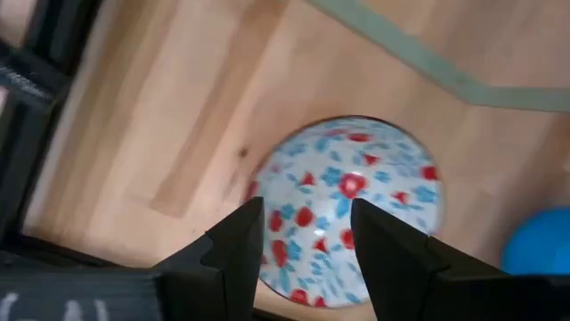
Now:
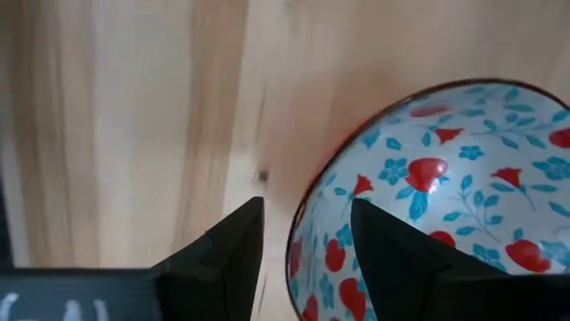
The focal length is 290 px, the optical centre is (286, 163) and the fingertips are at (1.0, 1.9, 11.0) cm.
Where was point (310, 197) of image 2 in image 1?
[264, 170]
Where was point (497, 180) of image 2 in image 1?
[393, 199]
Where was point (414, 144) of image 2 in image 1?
[349, 161]
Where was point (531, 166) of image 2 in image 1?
[411, 191]
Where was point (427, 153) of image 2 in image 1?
[356, 170]
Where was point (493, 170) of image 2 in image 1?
[392, 192]
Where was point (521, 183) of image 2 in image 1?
[405, 203]
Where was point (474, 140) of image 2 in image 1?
[384, 168]
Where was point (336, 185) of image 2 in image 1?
[289, 171]
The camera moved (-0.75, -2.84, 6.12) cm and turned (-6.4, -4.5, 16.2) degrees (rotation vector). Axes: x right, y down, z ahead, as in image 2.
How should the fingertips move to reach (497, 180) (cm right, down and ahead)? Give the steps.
Match in image 1: (393, 199)
Lens distortion: small
Corrected for the turn = (393, 199) rotated by (6.4, 4.5, -16.2) degrees = (421, 132)
Shift in x = 421 - 497 = -76 px
Pixels from centre = 421 - 286 = 135 px
Depth = (focal length * move right - pixels from centre * move ahead) / shift = (290 * (-0.75) - 135 * 6.12) / (-76) = (-217.5 - 826.2) / (-76) = -1043.7 / (-76) = 13.7 cm
Right of the camera = (x - centre x) * depth / focal length = (497 - 286) * 13.7 / 290 = 10.0 cm
Down from the camera = (y - centre y) * depth / focal length = (180 - 163) * 13.7 / 290 = 0.8 cm
From the fingertips = (right, down, depth) - fingertips = (10.0, 0.8, 13.7) - (1.0, 1.9, 11.0) = (9.0, -1.1, 2.7) cm
If I closed now, would that point be between the fingertips? no
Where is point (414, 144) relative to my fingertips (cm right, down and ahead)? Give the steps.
Match in image 1: (349, 161)
Lens distortion: small
Corrected for the turn = (349, 161) rotated by (6.4, 4.5, -16.2) degrees = (366, 107)
Shift in x = 366 - 414 = -48 px
Pixels from centre = 366 - 286 = 80 px
Depth = (focal length * move right - pixels from centre * move ahead) / shift = (290 * (-0.75) - 80 * 6.12) / (-48) = (-217.5 - 489.6) / (-48) = -707.1 / (-48) = 14.7 cm
Right of the camera = (x - centre x) * depth / focal length = (414 - 286) * 14.7 / 290 = 6.5 cm
Down from the camera = (y - centre y) * depth / focal length = (144 - 163) * 14.7 / 290 = -1.0 cm
From the fingertips = (right, down, depth) - fingertips = (6.5, -1.0, 14.7) - (1.0, 1.9, 11.0) = (5.5, -2.9, 3.7) cm
If I closed now, would that point be between the fingertips? no
